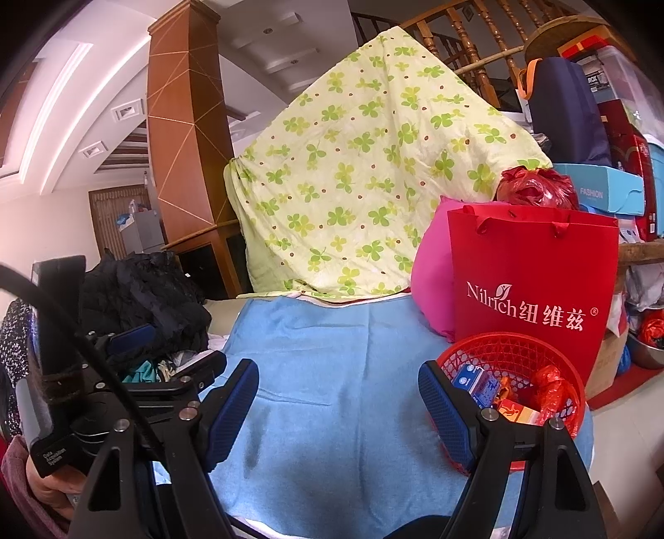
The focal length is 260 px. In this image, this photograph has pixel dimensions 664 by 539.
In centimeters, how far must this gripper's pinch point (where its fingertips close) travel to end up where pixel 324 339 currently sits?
68.0

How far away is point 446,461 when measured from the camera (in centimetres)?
31.7

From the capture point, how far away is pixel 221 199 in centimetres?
125.0

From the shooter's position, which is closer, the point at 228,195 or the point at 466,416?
the point at 466,416

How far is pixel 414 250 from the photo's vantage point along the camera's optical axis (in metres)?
1.137

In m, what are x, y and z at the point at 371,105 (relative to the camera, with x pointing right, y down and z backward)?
(0.178, -0.949, -1.039)

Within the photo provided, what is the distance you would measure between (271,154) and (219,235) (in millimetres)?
528

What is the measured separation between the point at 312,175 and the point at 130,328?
1.097m

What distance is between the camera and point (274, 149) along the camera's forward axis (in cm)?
121.1

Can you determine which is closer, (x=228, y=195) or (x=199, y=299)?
(x=199, y=299)

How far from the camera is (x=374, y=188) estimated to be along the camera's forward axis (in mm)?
1163

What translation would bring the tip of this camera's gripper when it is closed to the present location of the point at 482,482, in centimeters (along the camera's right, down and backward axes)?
(4.2, 2.1, 7.9)

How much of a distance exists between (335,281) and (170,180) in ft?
3.619

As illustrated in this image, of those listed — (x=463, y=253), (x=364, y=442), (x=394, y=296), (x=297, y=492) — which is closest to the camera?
(x=297, y=492)

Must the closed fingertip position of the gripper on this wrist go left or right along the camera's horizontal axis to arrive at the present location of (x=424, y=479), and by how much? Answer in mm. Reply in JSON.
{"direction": "right", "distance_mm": 136}

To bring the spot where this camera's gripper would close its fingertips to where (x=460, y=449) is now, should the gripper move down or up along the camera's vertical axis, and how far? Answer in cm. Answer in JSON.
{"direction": "down", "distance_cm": 2.4}

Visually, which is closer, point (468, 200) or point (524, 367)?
point (524, 367)

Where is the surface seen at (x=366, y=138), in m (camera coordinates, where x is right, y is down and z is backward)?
(0.149, -0.762, -1.099)

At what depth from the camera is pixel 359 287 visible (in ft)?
3.707

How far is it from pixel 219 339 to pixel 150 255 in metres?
0.675

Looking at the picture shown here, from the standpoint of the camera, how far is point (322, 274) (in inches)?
46.01

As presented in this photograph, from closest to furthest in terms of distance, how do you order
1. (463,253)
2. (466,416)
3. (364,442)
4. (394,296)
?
(466,416), (364,442), (463,253), (394,296)

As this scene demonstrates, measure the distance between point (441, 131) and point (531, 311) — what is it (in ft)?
2.318

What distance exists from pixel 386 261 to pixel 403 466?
92.5cm

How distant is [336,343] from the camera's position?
0.755m

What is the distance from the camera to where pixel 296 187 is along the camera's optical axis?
1.234 metres

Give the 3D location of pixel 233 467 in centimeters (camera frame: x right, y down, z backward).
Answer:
(-20.1, 34.4, -37.9)
